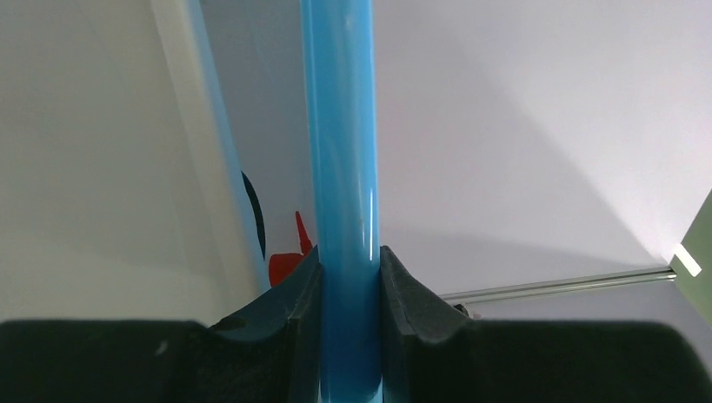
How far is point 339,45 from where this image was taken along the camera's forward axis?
0.352 feet

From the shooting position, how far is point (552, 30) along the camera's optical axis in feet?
1.863

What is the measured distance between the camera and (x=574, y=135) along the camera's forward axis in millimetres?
705

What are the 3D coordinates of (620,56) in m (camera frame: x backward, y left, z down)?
(-0.601, -0.431, -0.236)

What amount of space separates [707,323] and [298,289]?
1.217m

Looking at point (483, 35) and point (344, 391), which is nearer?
point (344, 391)

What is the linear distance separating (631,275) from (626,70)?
662mm

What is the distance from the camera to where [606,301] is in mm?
981

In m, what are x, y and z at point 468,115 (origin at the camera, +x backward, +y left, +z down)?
(-0.664, -0.199, -0.154)

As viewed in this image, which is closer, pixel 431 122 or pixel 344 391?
pixel 344 391

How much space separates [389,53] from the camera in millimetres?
580

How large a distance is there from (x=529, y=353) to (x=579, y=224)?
0.997 m

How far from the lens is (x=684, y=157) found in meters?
0.752

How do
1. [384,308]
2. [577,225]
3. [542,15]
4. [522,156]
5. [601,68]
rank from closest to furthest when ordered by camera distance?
[384,308] → [542,15] → [601,68] → [522,156] → [577,225]

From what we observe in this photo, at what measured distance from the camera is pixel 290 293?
9.3cm

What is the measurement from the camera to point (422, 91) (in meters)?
0.627

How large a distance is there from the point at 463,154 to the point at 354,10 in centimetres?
65.3

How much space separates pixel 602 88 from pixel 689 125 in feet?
0.722

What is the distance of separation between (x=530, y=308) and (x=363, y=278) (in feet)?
3.477

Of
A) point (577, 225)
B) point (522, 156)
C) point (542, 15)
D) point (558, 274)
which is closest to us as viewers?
point (542, 15)

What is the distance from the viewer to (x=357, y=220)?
4.50 inches

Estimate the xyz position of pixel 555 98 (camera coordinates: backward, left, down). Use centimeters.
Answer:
(-64.9, -35.0, -18.1)

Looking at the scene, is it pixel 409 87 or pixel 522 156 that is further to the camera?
pixel 522 156
